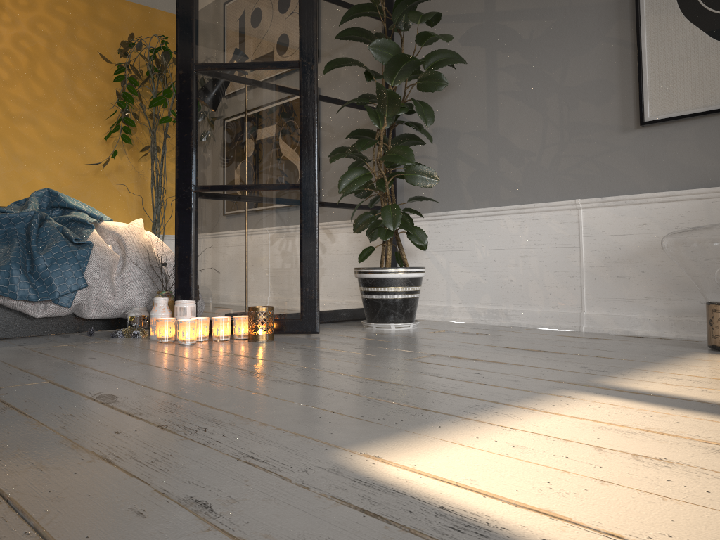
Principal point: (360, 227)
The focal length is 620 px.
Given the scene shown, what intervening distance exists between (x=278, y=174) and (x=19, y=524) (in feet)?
6.92

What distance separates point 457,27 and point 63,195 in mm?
2320

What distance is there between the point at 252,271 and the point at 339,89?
125 centimetres

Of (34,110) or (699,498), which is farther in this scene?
(34,110)

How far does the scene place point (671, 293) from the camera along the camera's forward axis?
8.37 ft

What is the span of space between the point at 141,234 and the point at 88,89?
8.33ft

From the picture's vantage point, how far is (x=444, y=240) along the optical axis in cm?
344

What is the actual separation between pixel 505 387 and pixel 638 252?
1.41 metres

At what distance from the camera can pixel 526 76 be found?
309 cm

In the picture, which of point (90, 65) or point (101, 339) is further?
point (90, 65)

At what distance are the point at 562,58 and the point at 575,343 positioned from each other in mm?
1382

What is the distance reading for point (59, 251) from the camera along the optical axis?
2803 mm

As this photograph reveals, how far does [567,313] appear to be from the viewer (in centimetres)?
288

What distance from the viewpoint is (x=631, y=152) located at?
8.84 feet

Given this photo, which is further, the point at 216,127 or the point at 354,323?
the point at 354,323

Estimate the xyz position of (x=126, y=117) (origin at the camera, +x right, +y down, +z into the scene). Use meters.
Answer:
(-1.83, -0.86, 4.88)

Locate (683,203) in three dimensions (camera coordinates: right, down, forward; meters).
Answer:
(1.32, -0.10, 2.53)

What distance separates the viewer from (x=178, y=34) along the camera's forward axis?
9.28 ft

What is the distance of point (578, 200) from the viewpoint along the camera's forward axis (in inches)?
112

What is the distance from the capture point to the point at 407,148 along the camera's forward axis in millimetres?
2724

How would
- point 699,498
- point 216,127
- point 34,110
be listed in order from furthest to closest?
point 34,110 > point 216,127 > point 699,498

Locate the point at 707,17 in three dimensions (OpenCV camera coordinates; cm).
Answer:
(138, -83, 246)

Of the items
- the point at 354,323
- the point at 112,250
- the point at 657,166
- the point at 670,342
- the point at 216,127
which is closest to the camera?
the point at 670,342
